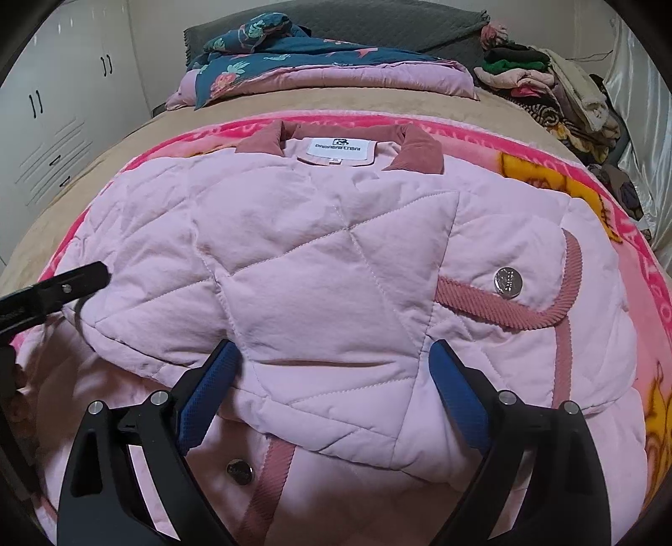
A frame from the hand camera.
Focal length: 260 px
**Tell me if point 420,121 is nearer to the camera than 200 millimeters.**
no

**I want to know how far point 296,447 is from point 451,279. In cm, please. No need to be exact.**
Approximately 10 centimeters.

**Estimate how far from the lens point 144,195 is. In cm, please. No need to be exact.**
I'd say 15 centimeters.

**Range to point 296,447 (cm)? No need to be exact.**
It's 9 centimeters away.

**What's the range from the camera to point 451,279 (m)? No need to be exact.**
Close to 0.11 meters.

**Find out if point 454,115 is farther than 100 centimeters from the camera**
no

